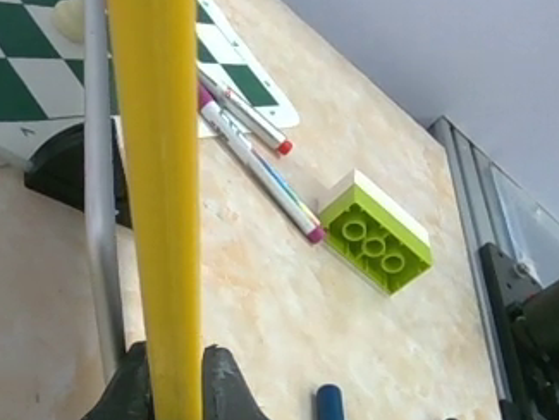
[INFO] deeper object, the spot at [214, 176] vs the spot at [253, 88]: the spot at [253, 88]
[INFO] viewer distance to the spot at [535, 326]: 536 millimetres
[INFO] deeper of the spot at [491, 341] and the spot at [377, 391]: the spot at [491, 341]
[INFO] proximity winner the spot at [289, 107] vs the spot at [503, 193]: the spot at [289, 107]
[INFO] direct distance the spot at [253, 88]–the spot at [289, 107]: 35 millimetres
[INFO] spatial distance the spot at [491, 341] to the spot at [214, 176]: 245 millimetres
